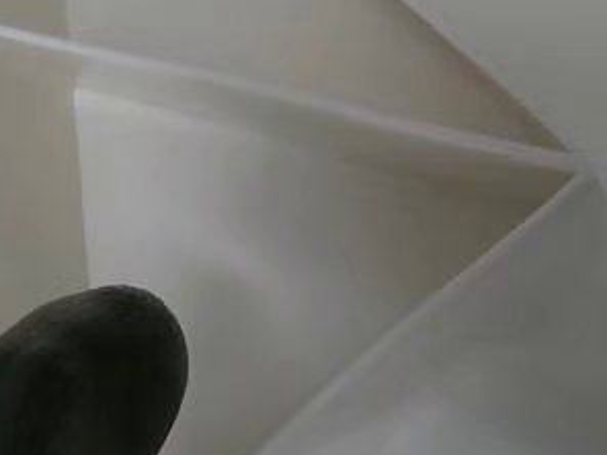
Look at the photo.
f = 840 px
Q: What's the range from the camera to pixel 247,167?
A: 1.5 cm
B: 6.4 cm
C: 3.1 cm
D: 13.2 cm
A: D
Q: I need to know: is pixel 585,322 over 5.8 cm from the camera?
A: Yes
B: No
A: A
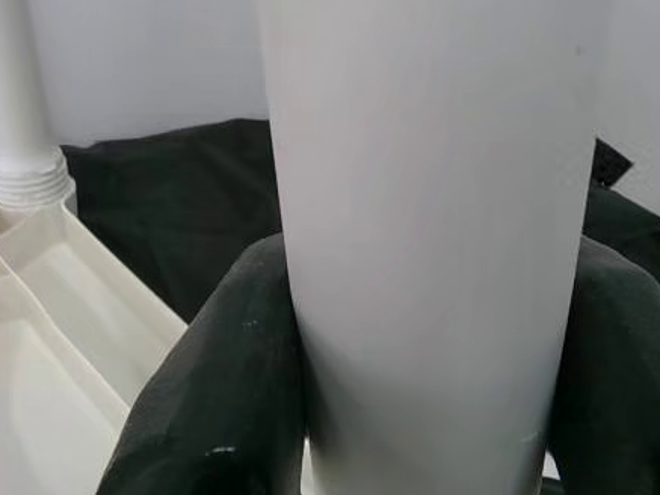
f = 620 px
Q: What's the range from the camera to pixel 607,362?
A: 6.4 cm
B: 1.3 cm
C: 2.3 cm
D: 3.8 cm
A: A
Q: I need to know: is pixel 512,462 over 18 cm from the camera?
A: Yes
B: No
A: B
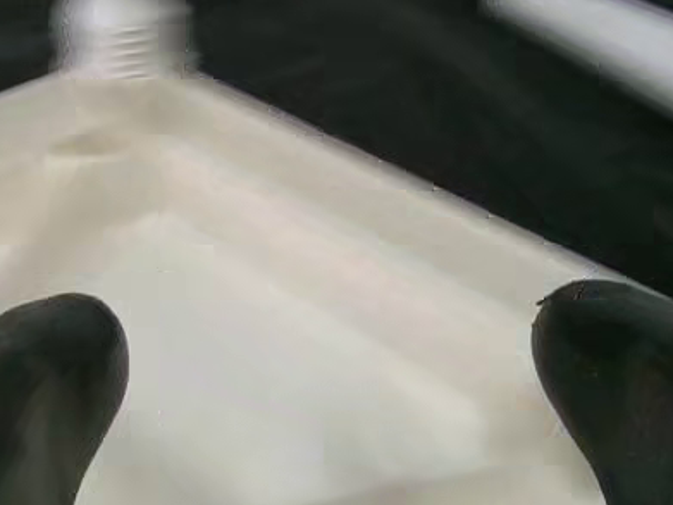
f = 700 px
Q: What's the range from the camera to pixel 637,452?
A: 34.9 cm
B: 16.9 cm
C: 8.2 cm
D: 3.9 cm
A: C
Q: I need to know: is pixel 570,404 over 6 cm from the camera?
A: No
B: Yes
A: B
